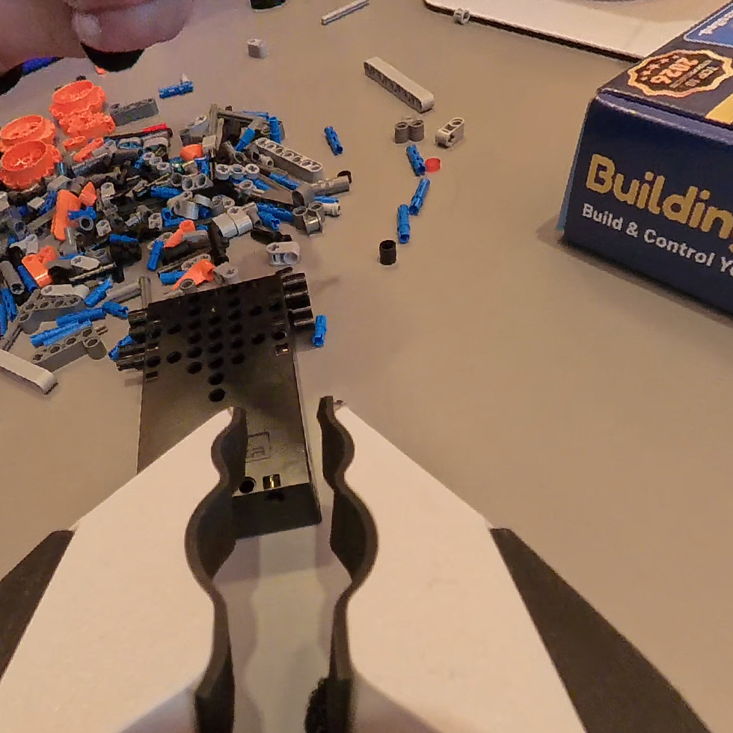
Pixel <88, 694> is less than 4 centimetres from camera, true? no
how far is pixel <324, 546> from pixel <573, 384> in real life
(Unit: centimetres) 10.7 centimetres
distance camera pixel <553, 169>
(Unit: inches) 12.7 inches
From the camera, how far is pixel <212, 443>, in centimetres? 11.1 centimetres
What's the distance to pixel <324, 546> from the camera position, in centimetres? 18.9 centimetres
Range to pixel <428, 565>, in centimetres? 8.5 centimetres
